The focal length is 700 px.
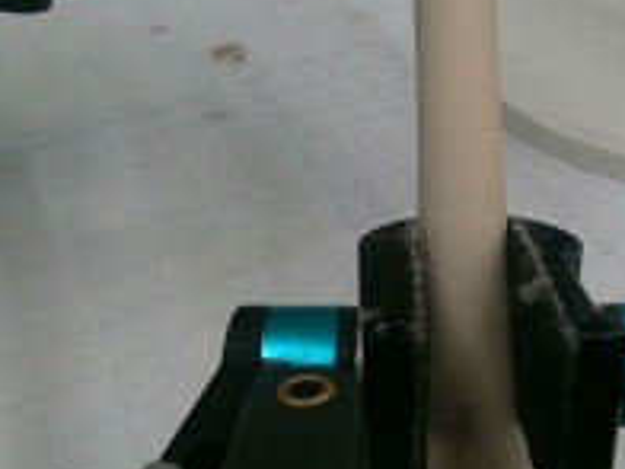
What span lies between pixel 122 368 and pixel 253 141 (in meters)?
0.12

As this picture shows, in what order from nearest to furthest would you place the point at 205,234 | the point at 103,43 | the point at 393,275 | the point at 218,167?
the point at 393,275
the point at 205,234
the point at 218,167
the point at 103,43

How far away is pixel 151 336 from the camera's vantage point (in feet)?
0.77

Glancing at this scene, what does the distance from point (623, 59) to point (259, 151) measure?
0.552 feet

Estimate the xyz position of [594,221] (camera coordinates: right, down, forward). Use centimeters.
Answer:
(10.5, -0.5, 24.7)

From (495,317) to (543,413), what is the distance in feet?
0.05

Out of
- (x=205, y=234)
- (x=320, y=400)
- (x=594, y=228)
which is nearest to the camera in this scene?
(x=320, y=400)

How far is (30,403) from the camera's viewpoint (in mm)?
223

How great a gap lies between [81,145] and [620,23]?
0.26m

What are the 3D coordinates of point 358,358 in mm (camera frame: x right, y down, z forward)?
(5, 14, 78)

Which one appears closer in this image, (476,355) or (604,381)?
(604,381)

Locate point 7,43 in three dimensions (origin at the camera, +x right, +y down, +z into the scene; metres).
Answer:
(-0.165, -0.105, 0.405)

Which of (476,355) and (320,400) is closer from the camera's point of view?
(320,400)

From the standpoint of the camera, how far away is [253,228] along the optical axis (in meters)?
0.27

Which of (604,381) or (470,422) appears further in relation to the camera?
(470,422)

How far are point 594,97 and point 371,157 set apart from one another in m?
0.10

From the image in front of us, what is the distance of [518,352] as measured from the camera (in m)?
0.09

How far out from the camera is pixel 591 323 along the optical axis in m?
0.07

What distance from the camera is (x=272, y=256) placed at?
0.26m

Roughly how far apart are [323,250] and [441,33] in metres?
0.16

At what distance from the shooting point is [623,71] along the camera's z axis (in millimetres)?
295

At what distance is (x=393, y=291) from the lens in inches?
3.32

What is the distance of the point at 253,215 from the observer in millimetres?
273
